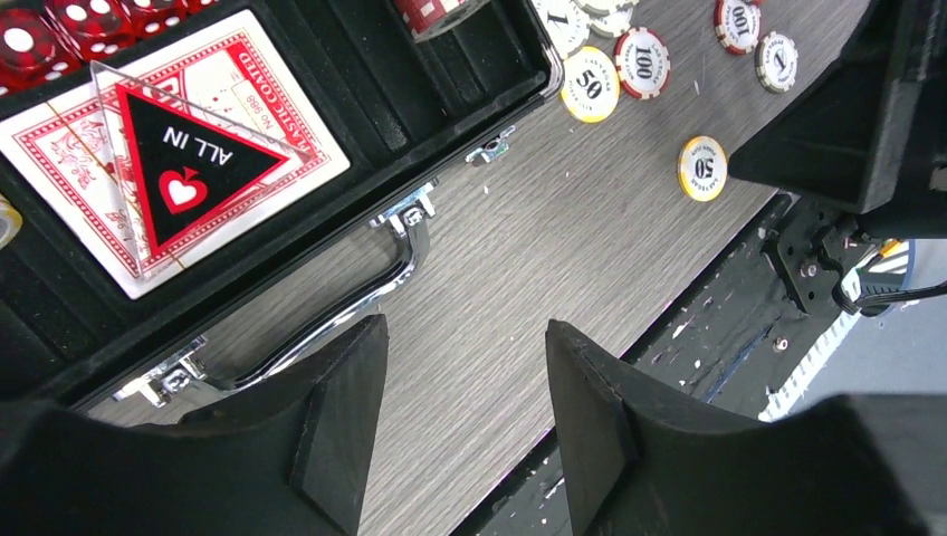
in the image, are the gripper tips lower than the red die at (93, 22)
Yes.

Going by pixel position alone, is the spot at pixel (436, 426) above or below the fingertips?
Below.

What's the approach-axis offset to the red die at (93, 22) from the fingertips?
~78 millimeters.

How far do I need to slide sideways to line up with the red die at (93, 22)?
119 millimeters left.

